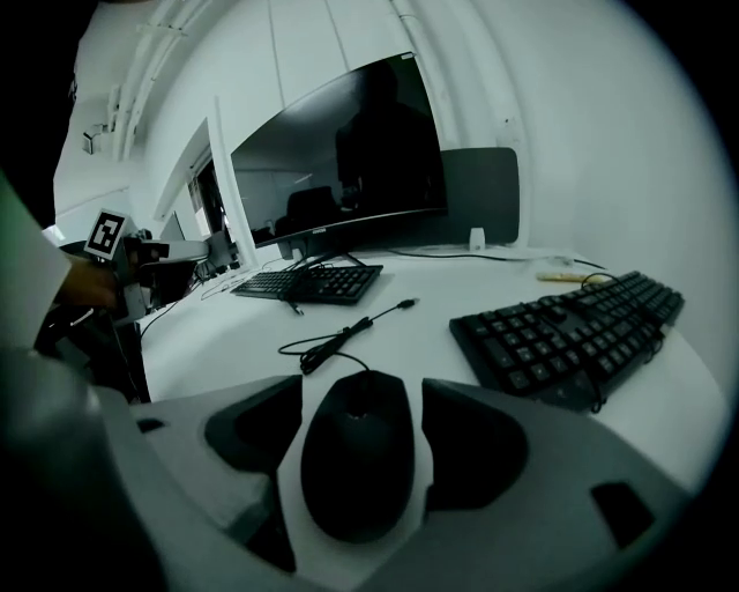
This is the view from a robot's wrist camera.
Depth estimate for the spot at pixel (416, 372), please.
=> 14.9 centimetres
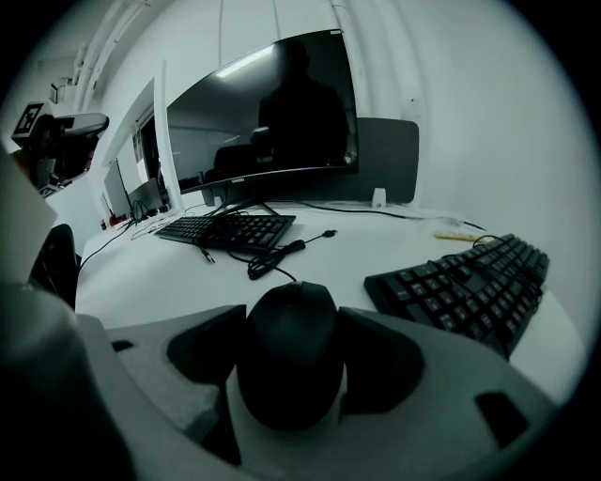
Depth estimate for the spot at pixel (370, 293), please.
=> 13.2 centimetres
